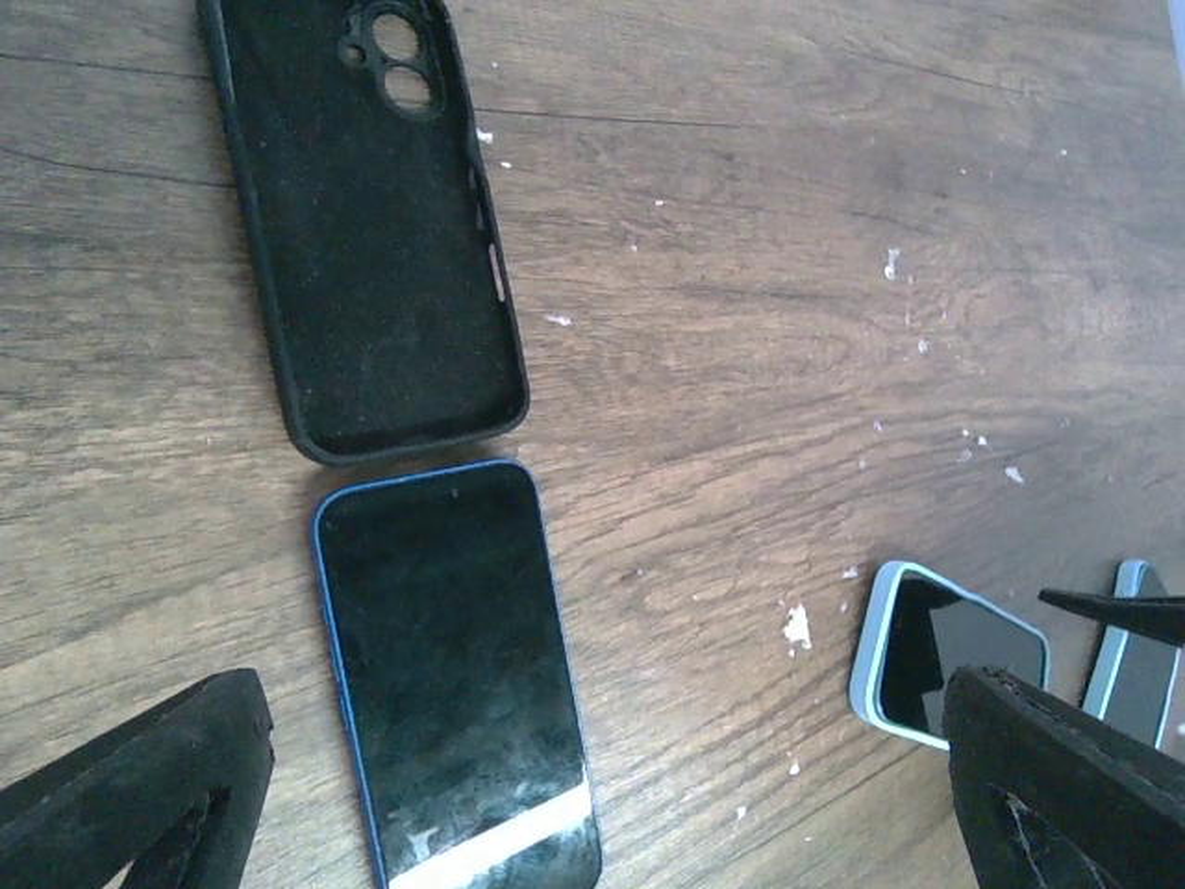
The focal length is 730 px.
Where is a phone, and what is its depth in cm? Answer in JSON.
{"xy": [441, 612], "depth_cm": 21.8}
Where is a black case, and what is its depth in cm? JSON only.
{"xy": [363, 193], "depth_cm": 22.3}
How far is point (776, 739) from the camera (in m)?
0.299
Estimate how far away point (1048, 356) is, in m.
0.464
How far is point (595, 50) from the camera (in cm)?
28.5
